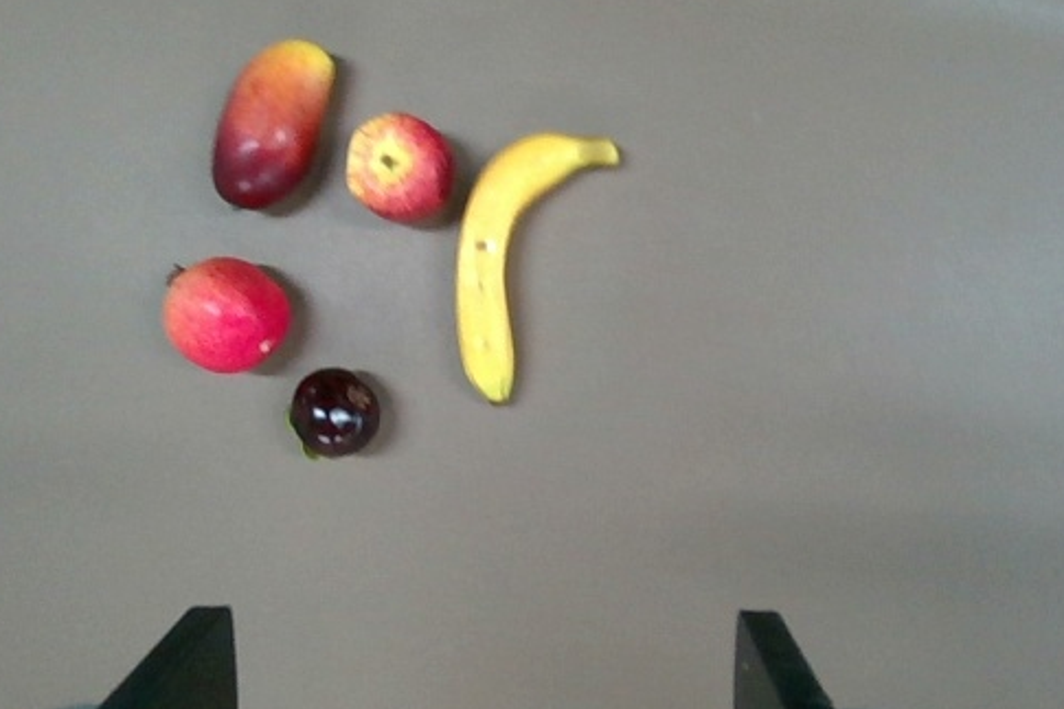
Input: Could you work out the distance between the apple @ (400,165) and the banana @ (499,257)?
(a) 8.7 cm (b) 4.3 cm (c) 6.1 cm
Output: (a)
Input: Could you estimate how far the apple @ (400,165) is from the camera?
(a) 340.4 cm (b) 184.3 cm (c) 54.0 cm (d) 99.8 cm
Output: (c)
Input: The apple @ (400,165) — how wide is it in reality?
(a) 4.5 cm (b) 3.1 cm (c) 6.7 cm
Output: (c)
